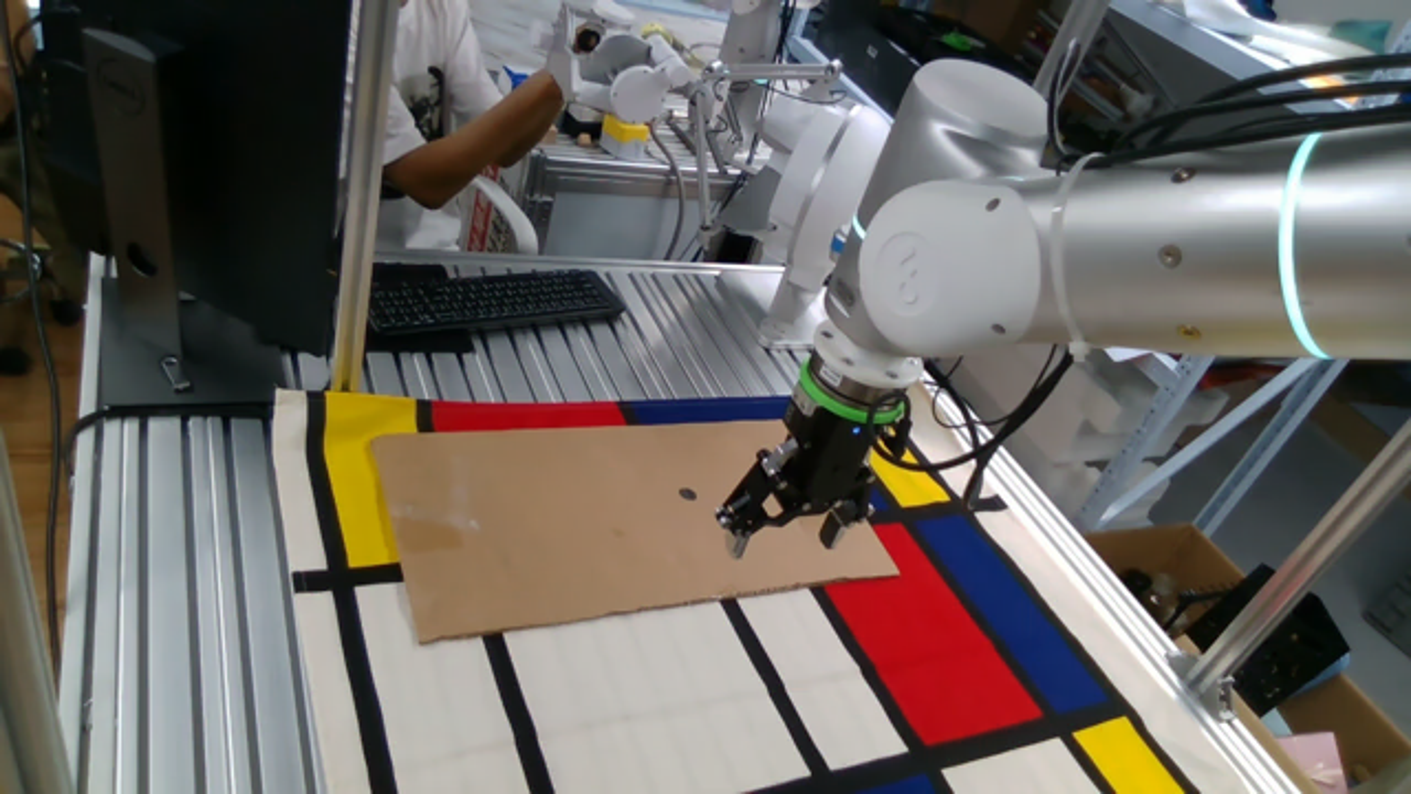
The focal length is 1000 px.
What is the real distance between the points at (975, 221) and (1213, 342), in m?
0.13
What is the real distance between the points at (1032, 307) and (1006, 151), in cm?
14.5
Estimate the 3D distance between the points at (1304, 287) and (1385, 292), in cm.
2.8
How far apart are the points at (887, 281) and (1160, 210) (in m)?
0.15
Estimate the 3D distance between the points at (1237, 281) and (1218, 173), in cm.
4.9
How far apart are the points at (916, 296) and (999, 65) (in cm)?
17.9
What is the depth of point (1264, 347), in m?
0.43
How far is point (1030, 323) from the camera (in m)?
0.51
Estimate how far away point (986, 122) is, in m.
0.62
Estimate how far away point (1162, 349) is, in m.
0.48
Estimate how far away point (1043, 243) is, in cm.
48.6
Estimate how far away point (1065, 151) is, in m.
0.62
